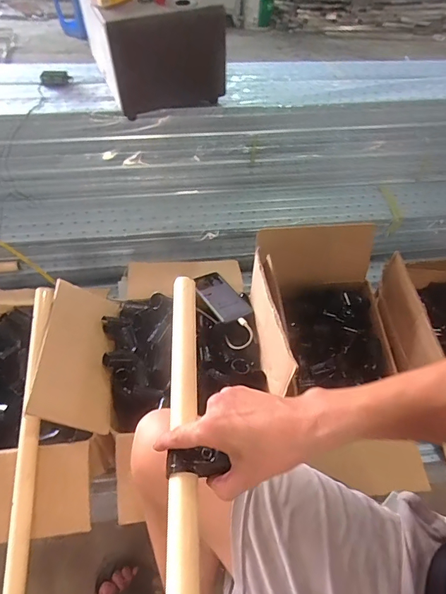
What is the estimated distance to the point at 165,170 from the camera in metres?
1.16

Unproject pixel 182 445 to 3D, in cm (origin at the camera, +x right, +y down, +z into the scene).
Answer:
(-3.6, 13.3, 36.9)

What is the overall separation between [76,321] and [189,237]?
0.46m

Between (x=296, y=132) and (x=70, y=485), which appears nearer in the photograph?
(x=70, y=485)

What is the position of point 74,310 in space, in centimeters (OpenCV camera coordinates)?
(-28.3, 2.5, 78.8)

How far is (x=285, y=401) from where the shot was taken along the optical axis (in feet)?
1.18

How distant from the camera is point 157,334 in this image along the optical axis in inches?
31.41

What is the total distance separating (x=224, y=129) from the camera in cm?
111.0

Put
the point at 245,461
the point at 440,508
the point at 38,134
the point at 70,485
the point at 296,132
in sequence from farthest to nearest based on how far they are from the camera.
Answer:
the point at 296,132, the point at 38,134, the point at 440,508, the point at 70,485, the point at 245,461

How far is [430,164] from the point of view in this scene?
1.29 m

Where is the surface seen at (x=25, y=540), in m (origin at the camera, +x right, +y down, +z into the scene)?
(-0.278, 0.341, 0.579)

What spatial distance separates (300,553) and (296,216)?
92.4cm

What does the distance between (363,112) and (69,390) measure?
1036 mm

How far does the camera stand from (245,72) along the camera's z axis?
3.918ft

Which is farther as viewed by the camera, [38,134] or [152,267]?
[38,134]

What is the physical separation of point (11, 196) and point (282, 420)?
3.317ft

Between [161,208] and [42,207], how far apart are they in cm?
31.5

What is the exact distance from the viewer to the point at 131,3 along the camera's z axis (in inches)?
36.10

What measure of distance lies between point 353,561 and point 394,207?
1.06 metres

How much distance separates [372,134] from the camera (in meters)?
1.20

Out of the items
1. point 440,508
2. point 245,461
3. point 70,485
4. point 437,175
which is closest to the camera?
point 245,461

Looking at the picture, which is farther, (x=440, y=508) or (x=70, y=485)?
(x=440, y=508)

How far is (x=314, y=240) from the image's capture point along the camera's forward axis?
87.1cm
